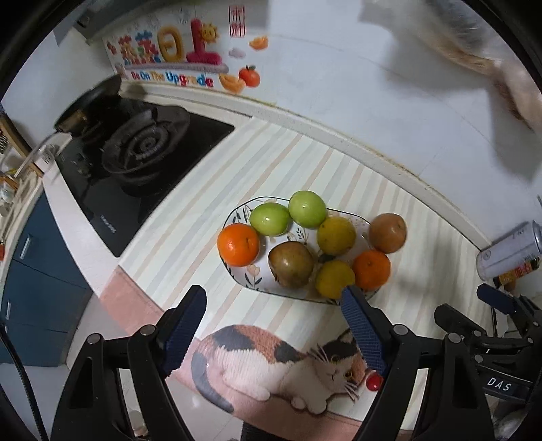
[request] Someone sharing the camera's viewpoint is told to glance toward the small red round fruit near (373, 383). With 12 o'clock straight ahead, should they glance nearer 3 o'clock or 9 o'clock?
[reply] 3 o'clock
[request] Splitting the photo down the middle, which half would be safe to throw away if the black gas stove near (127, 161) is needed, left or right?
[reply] right
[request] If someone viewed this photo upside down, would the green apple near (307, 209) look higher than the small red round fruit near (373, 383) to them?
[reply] no
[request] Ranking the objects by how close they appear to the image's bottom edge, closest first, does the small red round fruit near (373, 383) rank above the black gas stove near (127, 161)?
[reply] yes
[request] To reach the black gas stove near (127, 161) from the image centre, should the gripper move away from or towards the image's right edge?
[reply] away from
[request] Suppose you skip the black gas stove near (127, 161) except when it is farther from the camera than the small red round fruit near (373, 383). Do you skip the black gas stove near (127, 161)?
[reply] no
